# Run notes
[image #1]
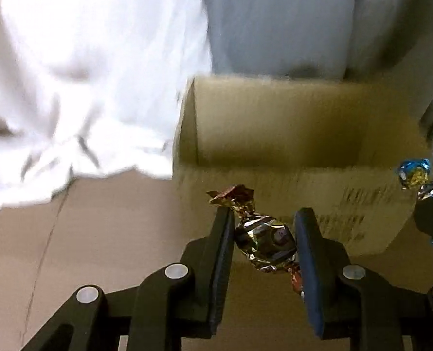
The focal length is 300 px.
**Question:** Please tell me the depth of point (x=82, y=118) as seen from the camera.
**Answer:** 0.406 meters

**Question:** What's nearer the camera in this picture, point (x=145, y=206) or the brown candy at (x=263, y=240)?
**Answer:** the brown candy at (x=263, y=240)

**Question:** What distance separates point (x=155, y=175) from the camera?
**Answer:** 0.422 meters

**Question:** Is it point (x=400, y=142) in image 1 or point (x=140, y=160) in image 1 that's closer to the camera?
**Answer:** point (x=400, y=142) in image 1

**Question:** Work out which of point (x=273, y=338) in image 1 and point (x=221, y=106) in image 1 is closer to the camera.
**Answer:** point (x=273, y=338) in image 1

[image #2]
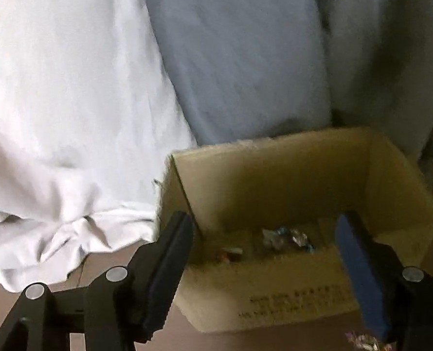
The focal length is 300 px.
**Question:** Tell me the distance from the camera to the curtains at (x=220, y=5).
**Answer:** 0.235 meters

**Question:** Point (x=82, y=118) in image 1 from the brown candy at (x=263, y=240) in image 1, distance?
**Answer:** 0.378 meters

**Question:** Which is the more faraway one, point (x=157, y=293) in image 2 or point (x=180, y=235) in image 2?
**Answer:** point (x=180, y=235) in image 2

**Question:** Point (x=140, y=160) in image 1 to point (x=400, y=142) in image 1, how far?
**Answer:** 0.342 meters

